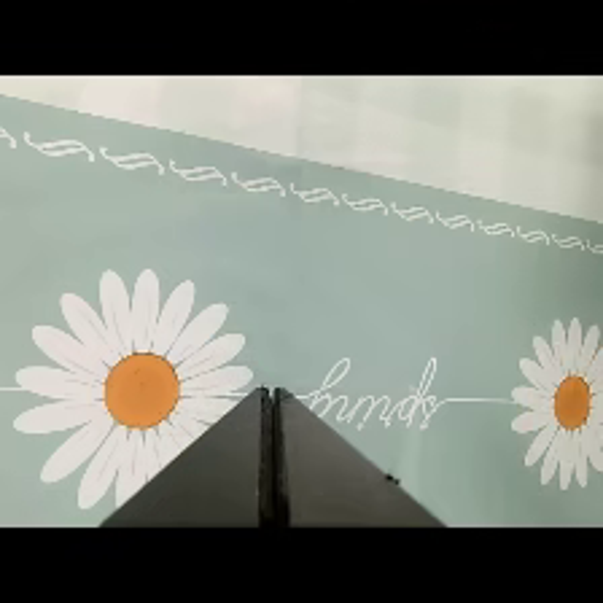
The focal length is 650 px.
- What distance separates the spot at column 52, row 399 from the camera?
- 30.7 centimetres
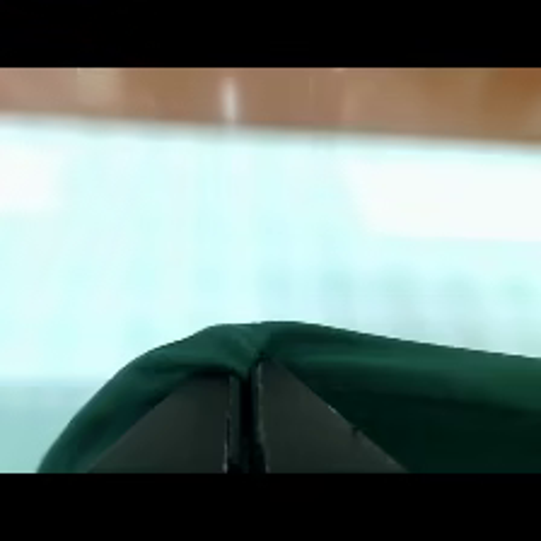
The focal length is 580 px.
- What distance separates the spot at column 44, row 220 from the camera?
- 70.4 centimetres
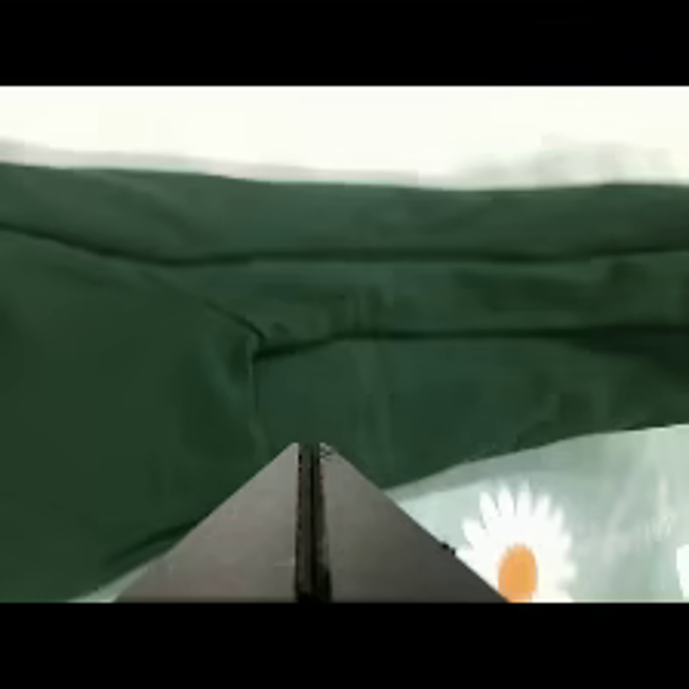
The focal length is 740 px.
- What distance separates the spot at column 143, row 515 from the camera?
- 33.2 centimetres
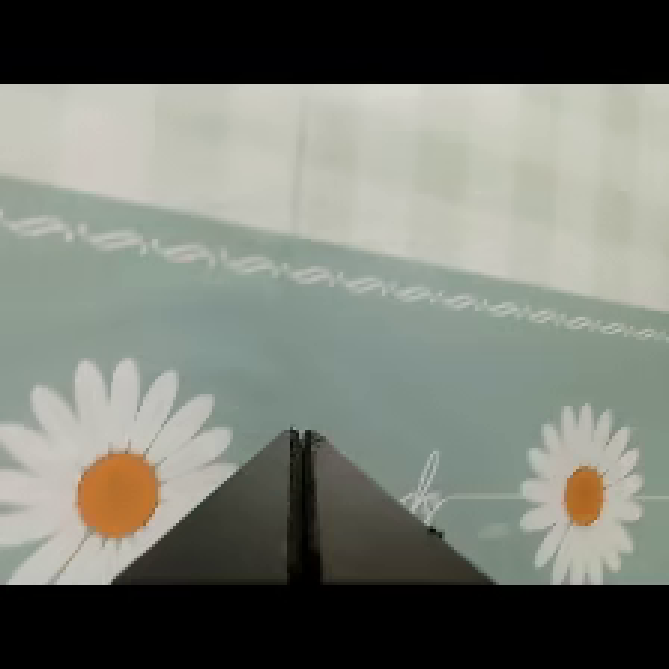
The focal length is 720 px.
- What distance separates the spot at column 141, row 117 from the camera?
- 34.3 centimetres
